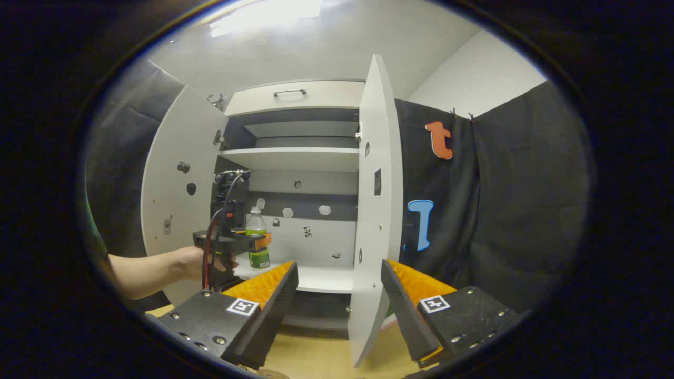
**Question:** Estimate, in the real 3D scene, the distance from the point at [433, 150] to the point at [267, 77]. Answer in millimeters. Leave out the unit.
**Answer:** 2169

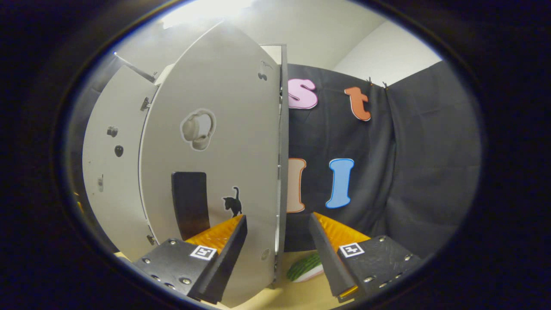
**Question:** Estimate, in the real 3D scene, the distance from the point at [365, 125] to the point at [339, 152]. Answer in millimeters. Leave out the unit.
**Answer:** 285

